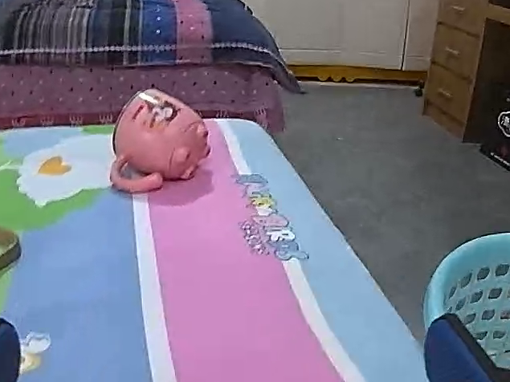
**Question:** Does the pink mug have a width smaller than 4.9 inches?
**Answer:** Yes.

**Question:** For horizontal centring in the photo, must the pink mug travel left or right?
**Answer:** Right.

